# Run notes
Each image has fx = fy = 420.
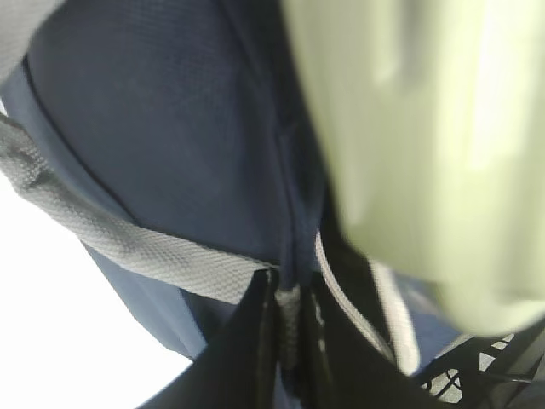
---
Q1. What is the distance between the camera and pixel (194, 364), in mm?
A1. It's 74 millimetres away.

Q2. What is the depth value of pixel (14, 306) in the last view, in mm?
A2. The depth is 309 millimetres.

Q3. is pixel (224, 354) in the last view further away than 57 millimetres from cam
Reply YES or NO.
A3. YES

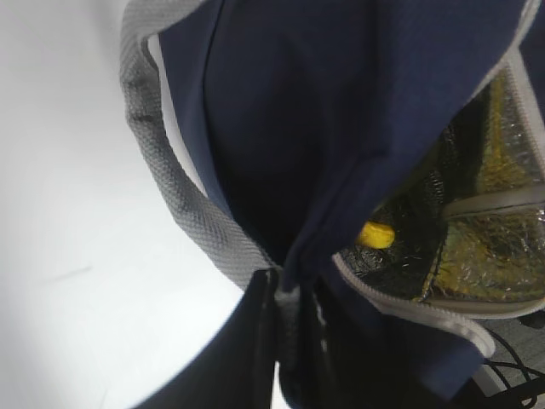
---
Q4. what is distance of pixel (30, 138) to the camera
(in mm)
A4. Around 303 millimetres.

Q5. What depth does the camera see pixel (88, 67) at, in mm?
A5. Looks like 303 millimetres.

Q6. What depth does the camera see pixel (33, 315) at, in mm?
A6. Roughly 325 millimetres from the viewpoint.

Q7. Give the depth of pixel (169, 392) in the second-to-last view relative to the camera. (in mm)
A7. I'd say 65 millimetres.

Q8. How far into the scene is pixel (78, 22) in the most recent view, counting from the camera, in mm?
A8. Approximately 296 millimetres.

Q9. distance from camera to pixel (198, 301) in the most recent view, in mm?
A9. Its depth is about 344 millimetres.

